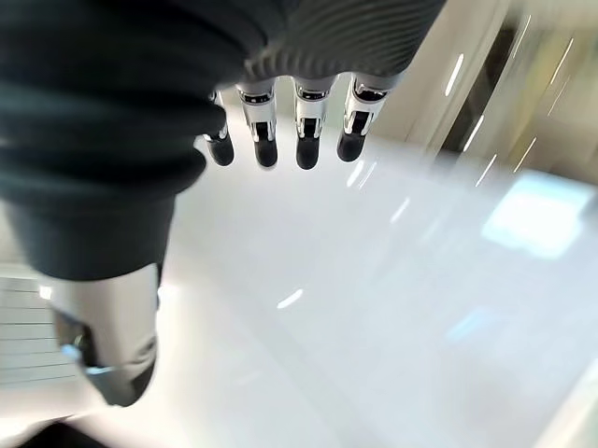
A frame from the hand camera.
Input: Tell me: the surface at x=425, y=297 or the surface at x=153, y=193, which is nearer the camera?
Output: The surface at x=153, y=193
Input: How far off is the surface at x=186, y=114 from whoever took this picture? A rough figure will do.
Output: 0.06 m
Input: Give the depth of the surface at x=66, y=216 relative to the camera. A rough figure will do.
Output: 0.06 m
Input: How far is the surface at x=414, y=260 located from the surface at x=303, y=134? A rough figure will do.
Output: 0.51 m
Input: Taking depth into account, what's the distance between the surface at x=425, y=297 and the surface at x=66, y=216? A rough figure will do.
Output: 0.59 m
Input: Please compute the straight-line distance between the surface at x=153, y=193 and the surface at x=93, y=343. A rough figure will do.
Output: 0.05 m
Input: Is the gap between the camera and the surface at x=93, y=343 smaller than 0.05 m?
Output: Nope
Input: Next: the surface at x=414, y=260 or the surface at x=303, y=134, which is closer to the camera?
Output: The surface at x=303, y=134
